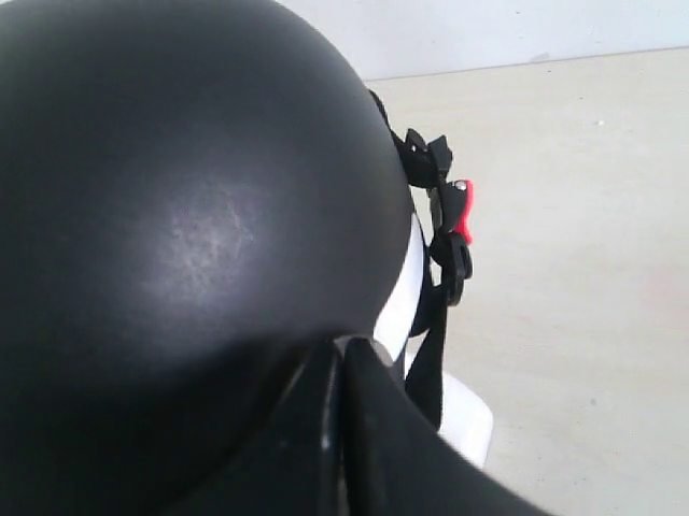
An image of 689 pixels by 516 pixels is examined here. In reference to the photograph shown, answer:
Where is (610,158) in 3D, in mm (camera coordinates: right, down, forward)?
(243, -72, 485)

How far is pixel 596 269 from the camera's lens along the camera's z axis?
435 millimetres

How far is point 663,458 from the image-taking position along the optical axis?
0.348 metres

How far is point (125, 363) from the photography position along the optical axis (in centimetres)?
9.6

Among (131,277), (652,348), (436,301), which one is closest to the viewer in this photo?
(131,277)

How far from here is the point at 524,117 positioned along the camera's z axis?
555mm

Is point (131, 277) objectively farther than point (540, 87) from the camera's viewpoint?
No

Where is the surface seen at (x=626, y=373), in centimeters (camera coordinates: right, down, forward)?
(20.3, 9.8, 38.5)

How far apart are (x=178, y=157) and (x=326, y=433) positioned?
0.060 metres

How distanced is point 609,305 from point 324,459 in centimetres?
40.3

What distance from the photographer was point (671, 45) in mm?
517

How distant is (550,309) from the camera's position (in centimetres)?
43.4

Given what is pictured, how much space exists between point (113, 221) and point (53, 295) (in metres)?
0.016

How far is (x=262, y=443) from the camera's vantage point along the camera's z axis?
0.076 m

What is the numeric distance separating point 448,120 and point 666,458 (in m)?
0.384

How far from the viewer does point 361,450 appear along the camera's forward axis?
0.252 feet

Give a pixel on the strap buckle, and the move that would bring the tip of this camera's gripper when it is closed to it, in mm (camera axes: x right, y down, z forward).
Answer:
(462, 213), offset (52, -43, 109)

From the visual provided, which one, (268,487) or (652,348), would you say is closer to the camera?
(268,487)
